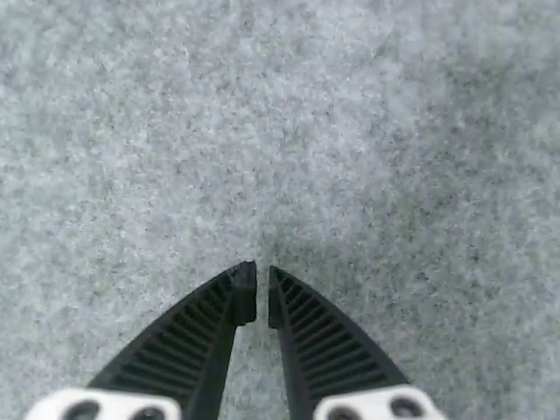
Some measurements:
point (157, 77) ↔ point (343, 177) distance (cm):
7.8
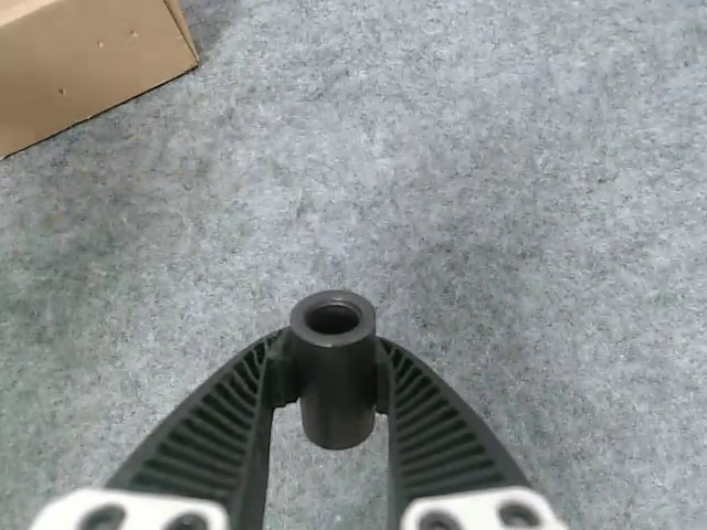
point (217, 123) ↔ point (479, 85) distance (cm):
14.2
